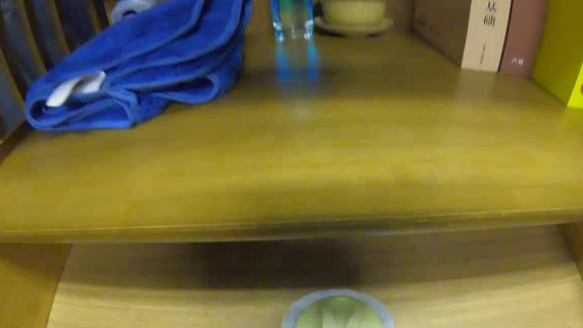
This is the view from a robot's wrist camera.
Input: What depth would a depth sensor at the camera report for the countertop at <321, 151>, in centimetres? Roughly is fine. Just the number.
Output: 18
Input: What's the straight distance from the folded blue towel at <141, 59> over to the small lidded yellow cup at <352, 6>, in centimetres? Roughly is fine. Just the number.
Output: 23
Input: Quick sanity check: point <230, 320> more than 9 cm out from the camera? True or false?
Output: true
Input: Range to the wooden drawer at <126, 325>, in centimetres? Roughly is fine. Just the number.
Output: 23
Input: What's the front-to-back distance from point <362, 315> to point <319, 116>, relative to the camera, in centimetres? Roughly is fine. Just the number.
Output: 4
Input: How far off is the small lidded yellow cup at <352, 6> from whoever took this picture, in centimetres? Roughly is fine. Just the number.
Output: 32
